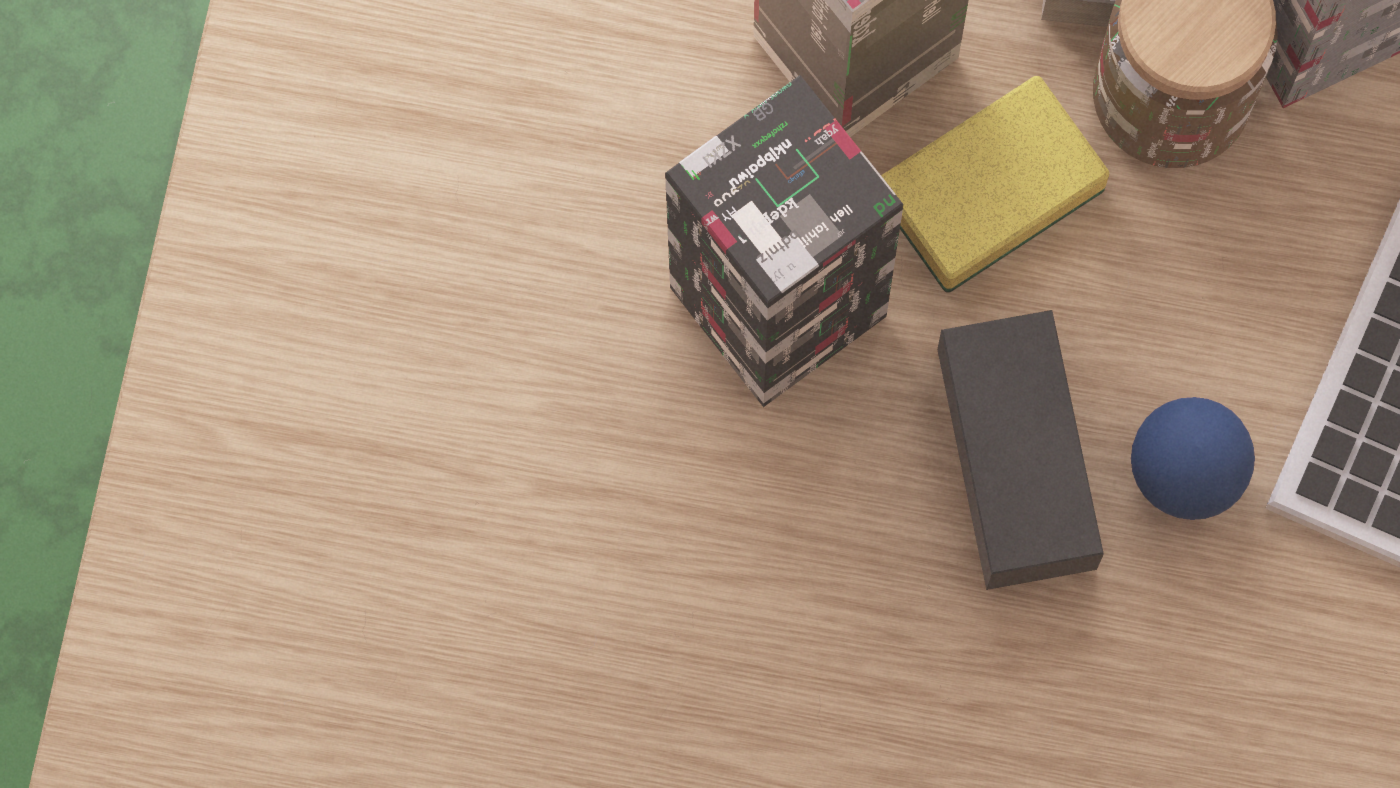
### Give me the depth of the box at pixel column 1019, row 450. (Unit: m) Roughly is fine.
1.9

### Could a parallel gripper set to 0.03m close around the ball at pixel column 1192, row 458? Return a boolean.
false

